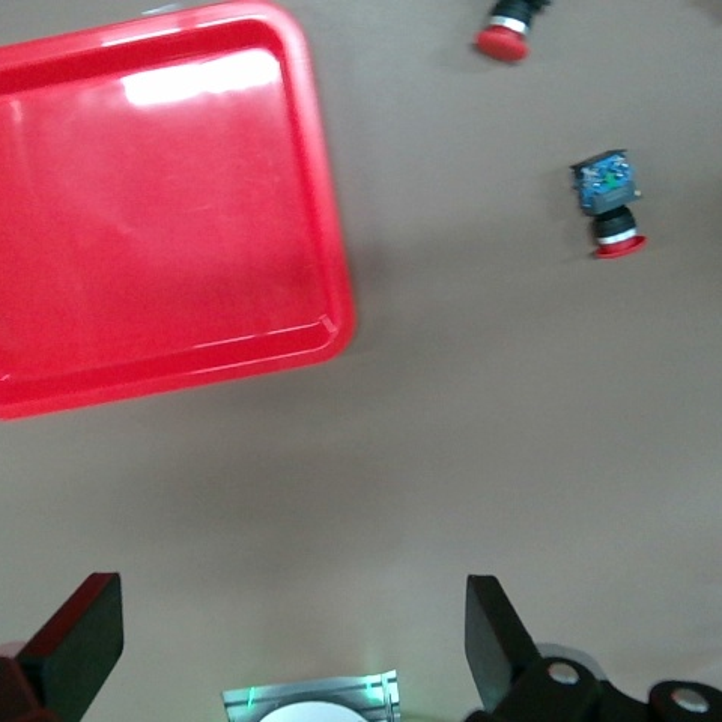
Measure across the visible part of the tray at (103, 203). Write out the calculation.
Physical size ≈ 26.5 cm
Opposite edges: (64, 35), (131, 396)
Size in the image = √((131 − 64)² + (396 − 35)²) = 367 px
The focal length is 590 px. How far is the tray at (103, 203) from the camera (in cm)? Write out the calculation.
Depth = focal length × physical size ÷ size in the image = 590 × 26.5 ÷ 367 = 42.6 cm
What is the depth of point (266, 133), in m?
0.44
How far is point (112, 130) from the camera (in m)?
0.43
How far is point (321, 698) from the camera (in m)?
0.65
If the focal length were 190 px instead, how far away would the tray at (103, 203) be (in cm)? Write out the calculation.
Depth = focal length × physical size ÷ size in the image = 190 × 26.5 ÷ 367 = 13.7 cm
